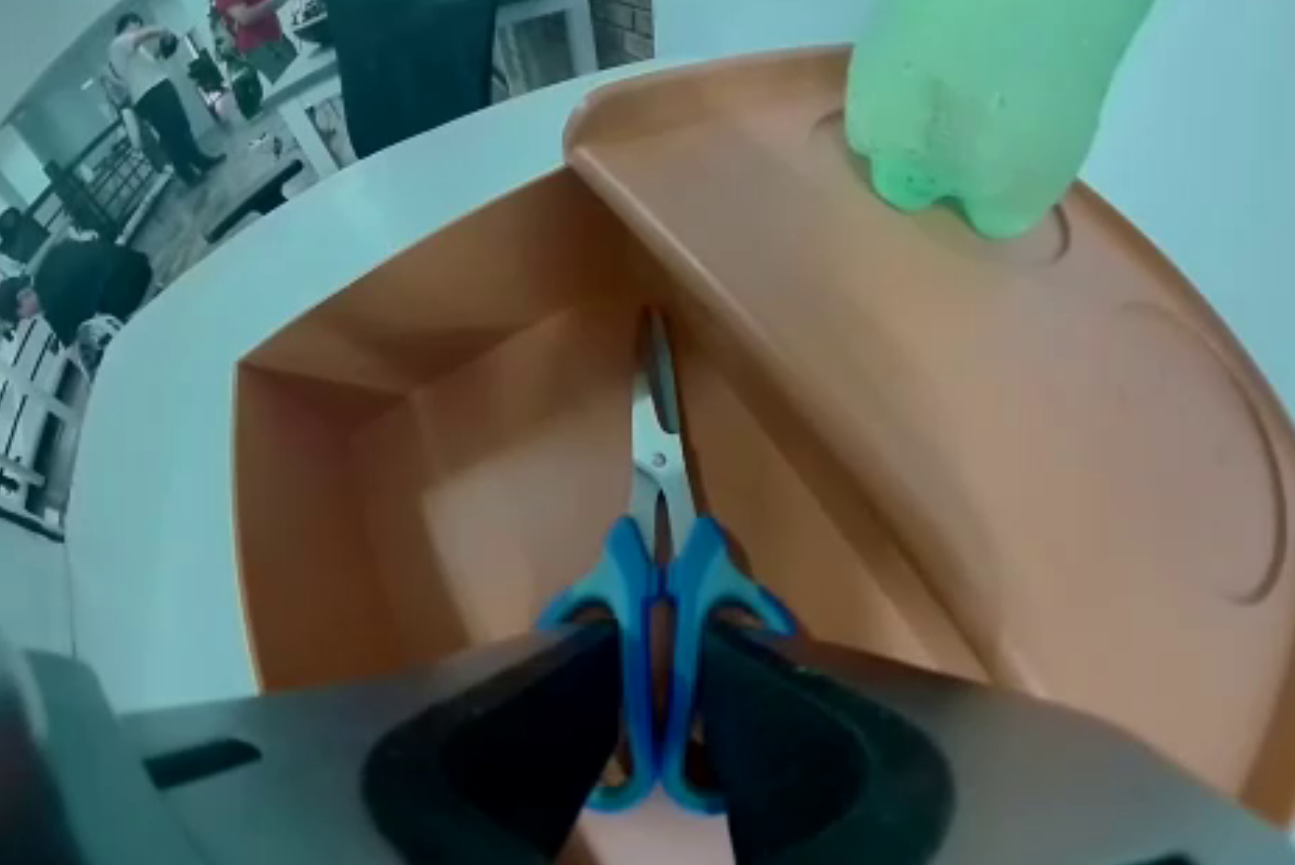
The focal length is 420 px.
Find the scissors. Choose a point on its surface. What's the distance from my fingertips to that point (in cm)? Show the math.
Where the fingertips would meet: at (635, 615), depth ≈ 10.7 cm
Scissors: at (627, 580), depth ≈ 11.0 cm
Ahead = object depth − fingertip depth = 11.0 − 10.7 = 0.3 cm
Right of the fingertips ≈ -0.2 cm
Down from the fingertips ≈ -0.9 cm
Total distance = √(ahead² + right² + down²) = √(0.3² + (-0.2)² + (-0.9)²) = 1.0 cm
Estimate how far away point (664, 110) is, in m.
0.11
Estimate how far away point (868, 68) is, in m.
0.08
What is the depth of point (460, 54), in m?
0.48
